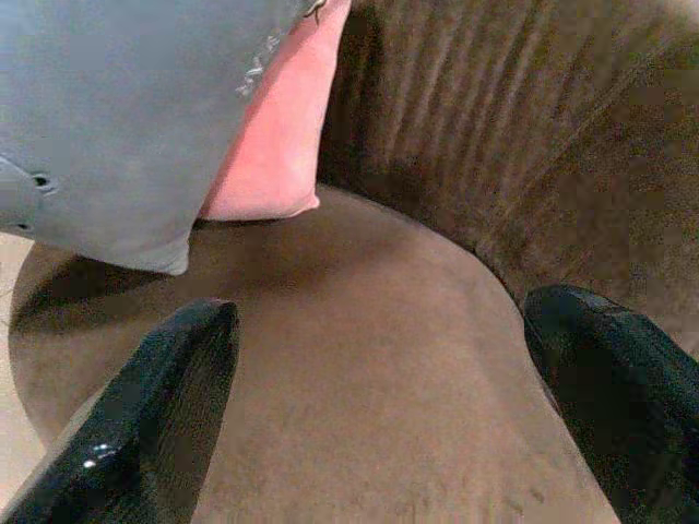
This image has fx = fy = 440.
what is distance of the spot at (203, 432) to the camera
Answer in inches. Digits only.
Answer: 3.1
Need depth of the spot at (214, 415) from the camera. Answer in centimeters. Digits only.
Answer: 8.5
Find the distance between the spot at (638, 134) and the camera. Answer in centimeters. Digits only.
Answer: 45.2
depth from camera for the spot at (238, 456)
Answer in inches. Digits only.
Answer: 15.6
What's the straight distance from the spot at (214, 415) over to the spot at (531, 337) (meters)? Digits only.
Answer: 0.071
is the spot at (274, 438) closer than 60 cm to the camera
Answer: yes
